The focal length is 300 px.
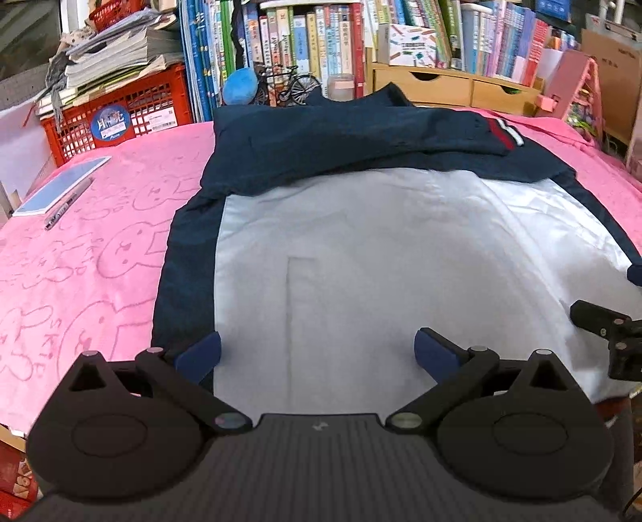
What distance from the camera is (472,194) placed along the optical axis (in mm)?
244

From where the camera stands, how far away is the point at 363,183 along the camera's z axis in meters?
0.250

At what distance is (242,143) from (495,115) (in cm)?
58.2

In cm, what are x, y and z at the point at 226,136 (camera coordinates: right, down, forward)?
(-10.4, -13.6, 30.0)

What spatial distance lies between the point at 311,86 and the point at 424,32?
10.78 inches

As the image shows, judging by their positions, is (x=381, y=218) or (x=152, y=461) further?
(x=381, y=218)

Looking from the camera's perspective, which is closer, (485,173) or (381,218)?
(381,218)

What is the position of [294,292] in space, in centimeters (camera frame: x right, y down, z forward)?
(-1.5, 1.8, 16.8)

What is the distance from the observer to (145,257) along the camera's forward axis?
0.714 ft

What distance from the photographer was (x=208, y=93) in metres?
0.500

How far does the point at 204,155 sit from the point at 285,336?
0.325 metres

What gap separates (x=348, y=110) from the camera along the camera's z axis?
0.353 metres

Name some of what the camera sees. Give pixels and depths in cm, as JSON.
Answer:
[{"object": "navy-trimmed white jacket", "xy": [361, 261], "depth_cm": 18.4}]

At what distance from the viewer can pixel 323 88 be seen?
0.553 metres

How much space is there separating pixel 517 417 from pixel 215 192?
0.879ft

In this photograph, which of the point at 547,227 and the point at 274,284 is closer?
the point at 274,284

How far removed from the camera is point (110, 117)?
454 mm

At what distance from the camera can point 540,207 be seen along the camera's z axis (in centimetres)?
24.0
